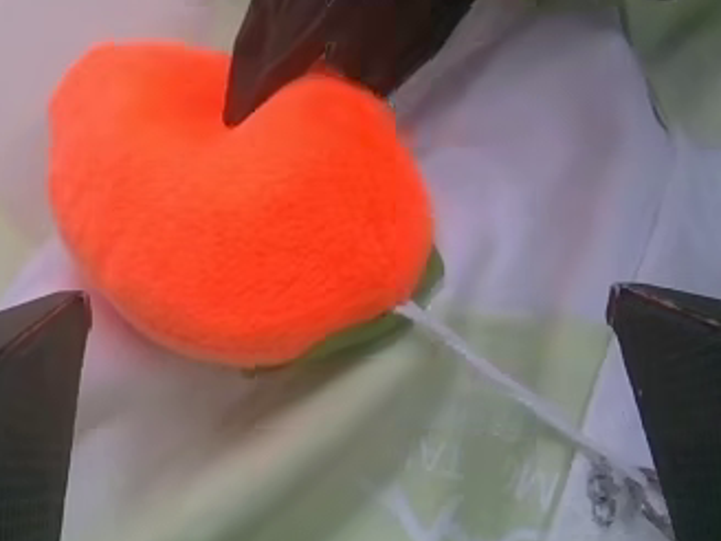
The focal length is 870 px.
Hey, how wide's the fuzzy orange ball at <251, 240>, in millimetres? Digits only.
48
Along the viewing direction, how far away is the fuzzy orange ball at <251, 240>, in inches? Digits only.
6.1
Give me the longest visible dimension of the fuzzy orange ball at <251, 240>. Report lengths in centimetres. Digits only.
7.5
